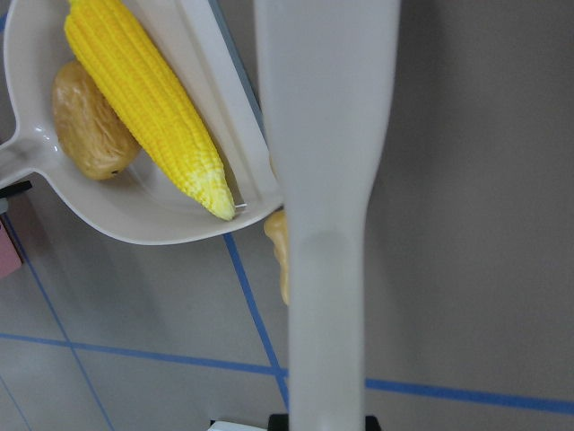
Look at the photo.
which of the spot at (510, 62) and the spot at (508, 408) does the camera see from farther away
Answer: Of the spot at (510, 62) and the spot at (508, 408), the camera is farther from the spot at (508, 408).
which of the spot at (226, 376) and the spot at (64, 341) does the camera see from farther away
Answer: Of the spot at (226, 376) and the spot at (64, 341), the camera is farther from the spot at (64, 341).
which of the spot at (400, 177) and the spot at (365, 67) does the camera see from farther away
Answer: Of the spot at (400, 177) and the spot at (365, 67), the camera is farther from the spot at (400, 177).
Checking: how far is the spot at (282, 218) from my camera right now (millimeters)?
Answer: From the viewpoint of this photo, the spot at (282, 218) is 282 mm away.
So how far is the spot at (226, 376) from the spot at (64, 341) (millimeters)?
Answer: A straight line from the spot at (226, 376) to the spot at (64, 341) would be 331 mm long.
